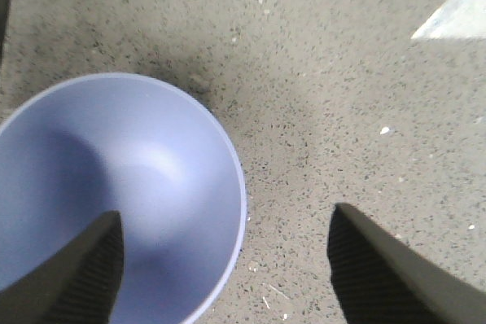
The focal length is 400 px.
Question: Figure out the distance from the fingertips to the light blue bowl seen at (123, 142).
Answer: 17.1 cm

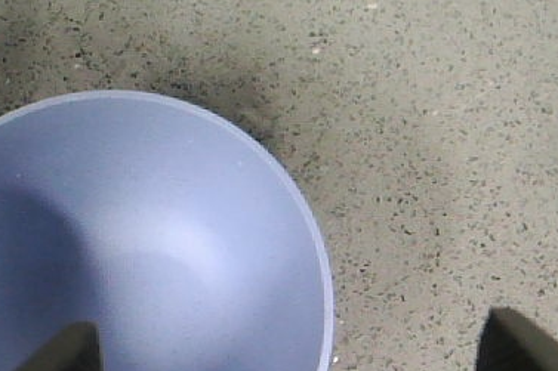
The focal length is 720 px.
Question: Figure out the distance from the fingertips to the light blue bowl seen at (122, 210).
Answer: 18.0 cm

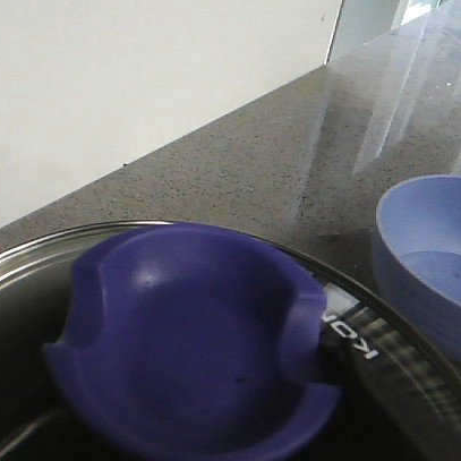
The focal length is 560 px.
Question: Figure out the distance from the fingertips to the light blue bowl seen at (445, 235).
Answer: 33.7 cm

